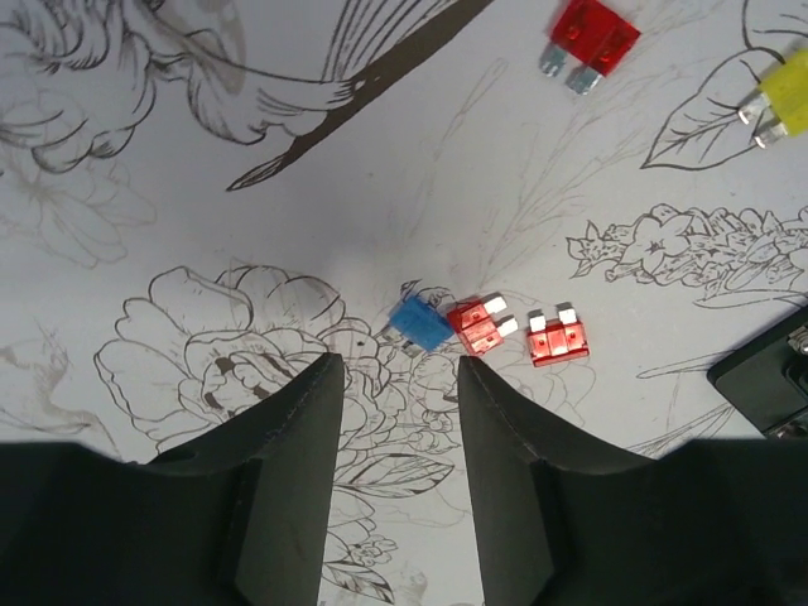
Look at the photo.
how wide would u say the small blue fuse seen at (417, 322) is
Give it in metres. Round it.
0.02 meters
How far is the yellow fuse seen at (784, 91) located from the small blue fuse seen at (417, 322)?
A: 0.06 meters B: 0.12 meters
B
